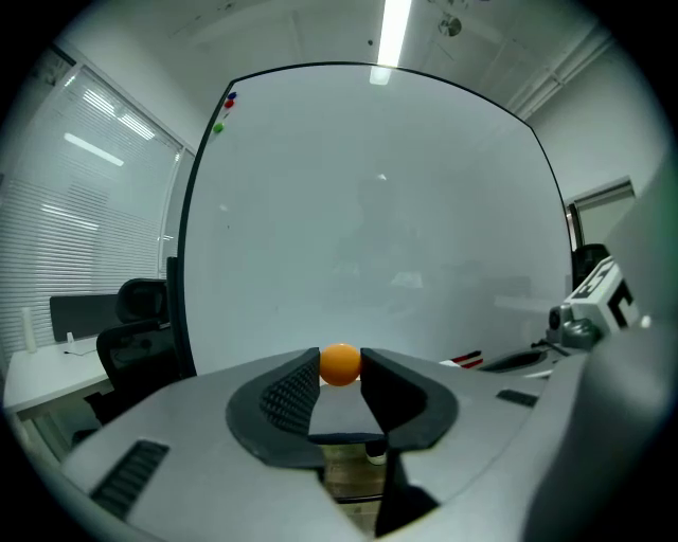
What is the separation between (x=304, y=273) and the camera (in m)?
0.234

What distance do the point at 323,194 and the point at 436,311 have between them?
264 millimetres

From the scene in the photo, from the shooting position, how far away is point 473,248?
24.0 centimetres

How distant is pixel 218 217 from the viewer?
0.237 meters

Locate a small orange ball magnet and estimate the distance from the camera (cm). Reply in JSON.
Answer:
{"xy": [340, 362], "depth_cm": 11.0}

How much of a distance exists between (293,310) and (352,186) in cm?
21.4

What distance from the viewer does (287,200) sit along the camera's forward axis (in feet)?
0.770

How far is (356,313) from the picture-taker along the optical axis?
0.231 m

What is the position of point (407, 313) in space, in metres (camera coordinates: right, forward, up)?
(0.107, 0.234, -0.067)

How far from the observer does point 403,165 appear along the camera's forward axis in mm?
244

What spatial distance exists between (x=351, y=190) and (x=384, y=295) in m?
0.174

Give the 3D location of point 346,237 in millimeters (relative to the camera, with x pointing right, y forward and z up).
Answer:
(12, 235, 50)

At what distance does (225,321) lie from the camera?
0.760ft

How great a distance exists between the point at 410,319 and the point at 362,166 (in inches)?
10.40

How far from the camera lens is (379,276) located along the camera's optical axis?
23.5 centimetres
